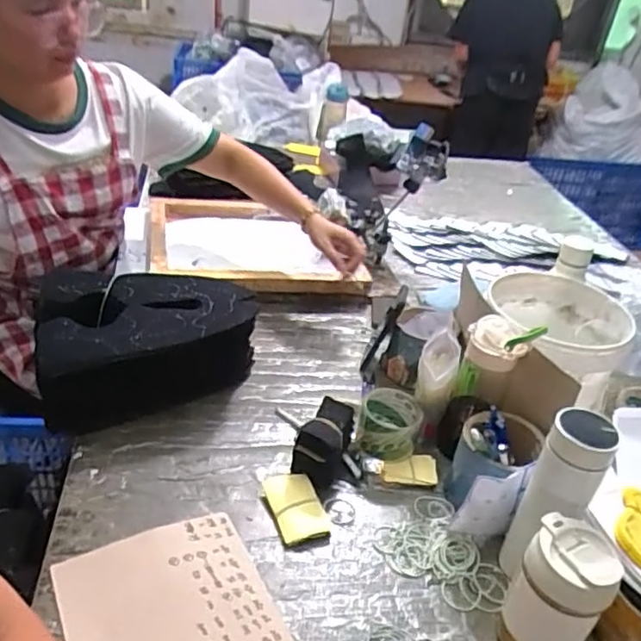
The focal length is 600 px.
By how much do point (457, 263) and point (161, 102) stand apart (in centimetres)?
69.9

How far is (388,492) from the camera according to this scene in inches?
31.63

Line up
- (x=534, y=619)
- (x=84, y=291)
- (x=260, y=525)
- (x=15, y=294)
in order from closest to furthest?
(x=534, y=619)
(x=260, y=525)
(x=84, y=291)
(x=15, y=294)

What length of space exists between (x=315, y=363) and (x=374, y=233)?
369mm

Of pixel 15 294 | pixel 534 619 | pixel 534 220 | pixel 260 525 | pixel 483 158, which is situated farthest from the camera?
pixel 483 158

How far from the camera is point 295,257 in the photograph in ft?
4.237

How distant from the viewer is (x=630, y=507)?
26.92 inches

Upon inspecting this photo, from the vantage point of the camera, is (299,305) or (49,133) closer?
(49,133)

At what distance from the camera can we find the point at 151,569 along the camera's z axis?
652mm

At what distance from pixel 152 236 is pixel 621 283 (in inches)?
38.22

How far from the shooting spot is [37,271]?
1.003 meters

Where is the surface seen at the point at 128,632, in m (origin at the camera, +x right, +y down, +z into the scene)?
(-0.190, 0.309, 0.598)

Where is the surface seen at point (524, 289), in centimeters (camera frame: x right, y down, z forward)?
(32.3, -5.0, 95.8)

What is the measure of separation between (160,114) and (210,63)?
173.4 centimetres

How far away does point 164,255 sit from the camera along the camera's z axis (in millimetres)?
1113

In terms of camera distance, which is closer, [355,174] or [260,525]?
[260,525]

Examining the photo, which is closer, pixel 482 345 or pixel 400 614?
pixel 400 614

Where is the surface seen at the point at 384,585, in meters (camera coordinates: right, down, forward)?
(0.073, 0.302, 0.689)

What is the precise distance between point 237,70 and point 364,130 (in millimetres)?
517

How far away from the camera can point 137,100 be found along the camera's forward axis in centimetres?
101.3

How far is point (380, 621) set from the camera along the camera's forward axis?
649 millimetres

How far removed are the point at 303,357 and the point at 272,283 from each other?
0.173 metres

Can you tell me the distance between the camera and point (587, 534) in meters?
0.587
